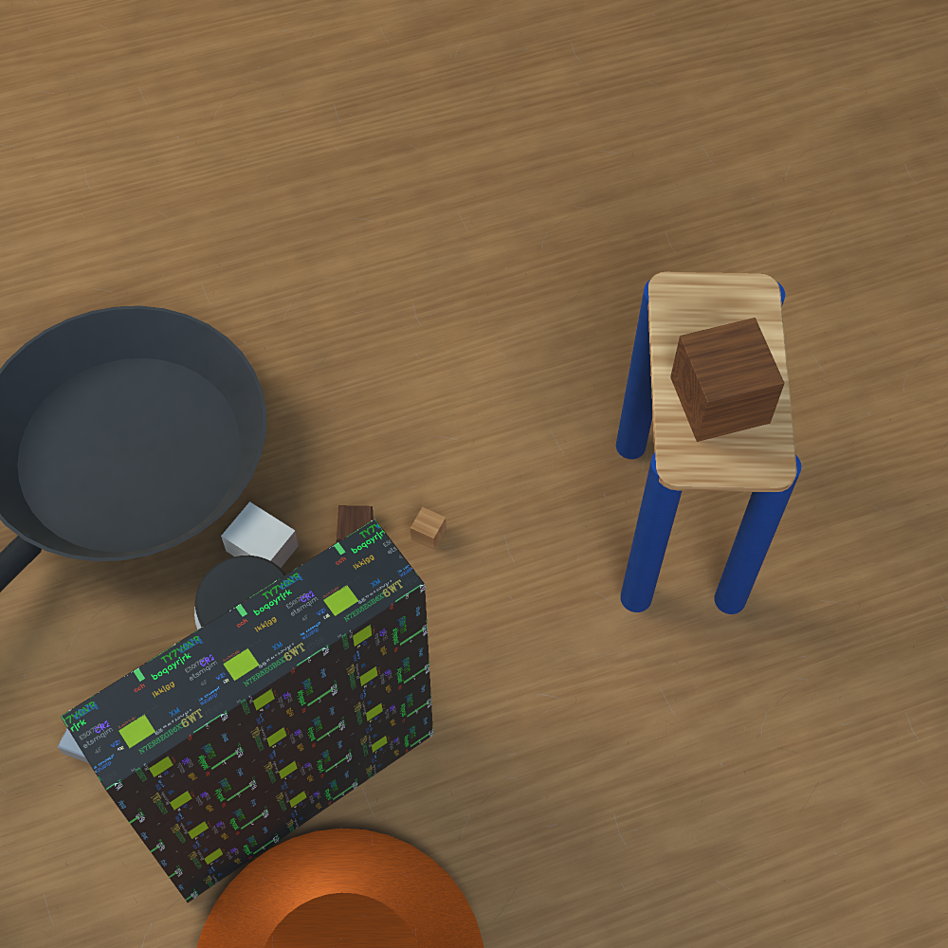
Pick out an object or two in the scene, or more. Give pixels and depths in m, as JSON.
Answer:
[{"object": "pan", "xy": [123, 435], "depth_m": 1.292}, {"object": "cube", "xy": [428, 528], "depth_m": 1.234}]

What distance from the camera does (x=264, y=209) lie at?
1.409 meters

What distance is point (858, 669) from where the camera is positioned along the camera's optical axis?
3.943 ft

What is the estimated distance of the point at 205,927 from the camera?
3.582 ft

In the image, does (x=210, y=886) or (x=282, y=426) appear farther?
(x=282, y=426)

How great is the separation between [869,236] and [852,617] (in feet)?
1.249

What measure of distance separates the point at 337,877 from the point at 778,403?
466 mm

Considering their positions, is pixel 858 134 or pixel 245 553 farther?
pixel 858 134

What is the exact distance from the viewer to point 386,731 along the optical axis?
43.09 inches

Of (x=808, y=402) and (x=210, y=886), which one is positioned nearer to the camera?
(x=210, y=886)

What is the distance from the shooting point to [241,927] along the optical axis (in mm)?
1096

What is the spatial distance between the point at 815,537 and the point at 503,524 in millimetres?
256

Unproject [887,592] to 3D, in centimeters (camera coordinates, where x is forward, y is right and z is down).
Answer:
(123.3, 33.4, 9.6)

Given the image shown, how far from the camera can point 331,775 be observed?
1.094 metres

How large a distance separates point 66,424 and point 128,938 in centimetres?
43.5

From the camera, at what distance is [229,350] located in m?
1.289

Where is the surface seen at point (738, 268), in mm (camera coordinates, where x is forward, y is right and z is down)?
(1381, 239, -185)

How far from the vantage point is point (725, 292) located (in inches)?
42.98
